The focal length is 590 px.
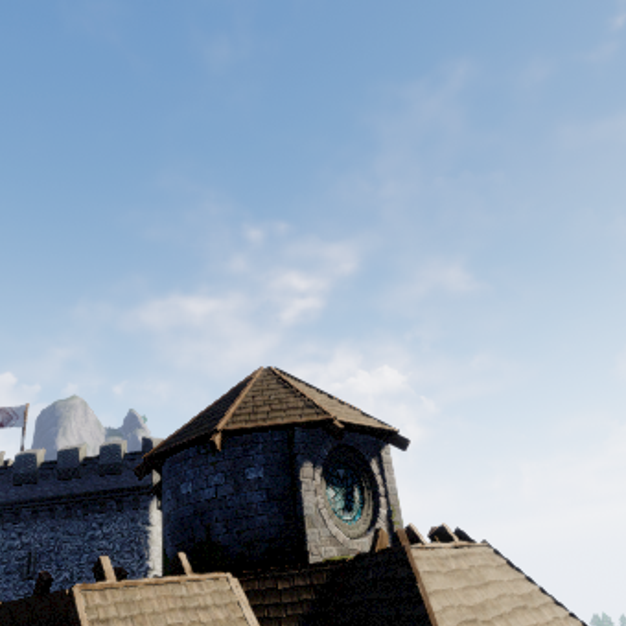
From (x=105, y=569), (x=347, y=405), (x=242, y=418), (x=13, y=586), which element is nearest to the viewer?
(x=105, y=569)

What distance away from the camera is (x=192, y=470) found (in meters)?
12.8

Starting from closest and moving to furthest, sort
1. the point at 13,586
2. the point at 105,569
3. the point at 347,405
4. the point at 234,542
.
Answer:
the point at 105,569, the point at 234,542, the point at 347,405, the point at 13,586

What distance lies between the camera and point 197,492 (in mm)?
12564

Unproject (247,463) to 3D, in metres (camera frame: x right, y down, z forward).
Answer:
(-1.38, 3.29, 12.36)

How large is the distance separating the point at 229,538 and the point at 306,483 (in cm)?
186

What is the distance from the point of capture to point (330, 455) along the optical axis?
1332 centimetres

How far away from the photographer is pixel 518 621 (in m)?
10.4

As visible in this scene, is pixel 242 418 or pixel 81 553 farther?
pixel 81 553

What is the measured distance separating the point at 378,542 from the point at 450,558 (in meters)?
1.34

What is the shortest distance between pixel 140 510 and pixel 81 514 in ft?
11.5

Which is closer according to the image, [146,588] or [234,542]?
[146,588]

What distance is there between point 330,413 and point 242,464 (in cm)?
214

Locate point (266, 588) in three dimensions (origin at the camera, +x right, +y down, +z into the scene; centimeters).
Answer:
(-86, 514, 1081)

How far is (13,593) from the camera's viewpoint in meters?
34.2

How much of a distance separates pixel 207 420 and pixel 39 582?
450cm

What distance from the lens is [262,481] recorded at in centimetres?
1217

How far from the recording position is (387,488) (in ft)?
46.3

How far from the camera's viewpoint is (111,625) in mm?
8697

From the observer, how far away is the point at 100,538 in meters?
35.6

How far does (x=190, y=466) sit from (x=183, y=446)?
0.46 metres

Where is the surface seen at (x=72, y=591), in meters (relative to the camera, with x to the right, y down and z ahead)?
(-3.54, 4.21, 8.77)
